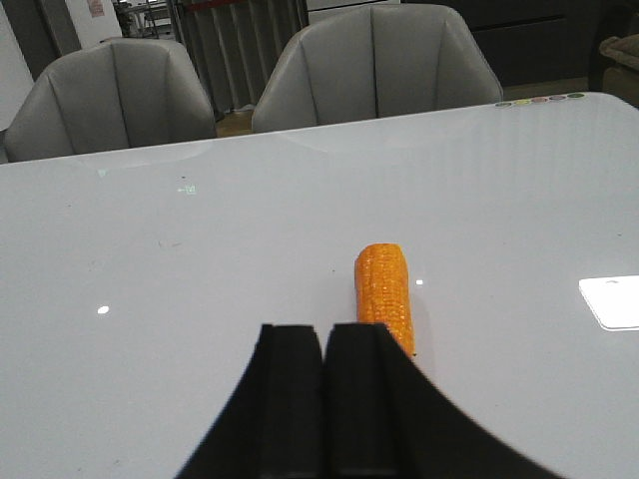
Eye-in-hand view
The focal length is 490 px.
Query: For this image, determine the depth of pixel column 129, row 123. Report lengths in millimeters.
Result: 1207
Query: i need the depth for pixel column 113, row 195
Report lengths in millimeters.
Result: 723
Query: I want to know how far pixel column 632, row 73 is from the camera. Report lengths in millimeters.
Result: 1421
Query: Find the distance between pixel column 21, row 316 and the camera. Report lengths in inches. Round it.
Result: 19
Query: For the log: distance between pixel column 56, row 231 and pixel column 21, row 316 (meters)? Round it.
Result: 0.19
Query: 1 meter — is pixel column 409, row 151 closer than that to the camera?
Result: yes
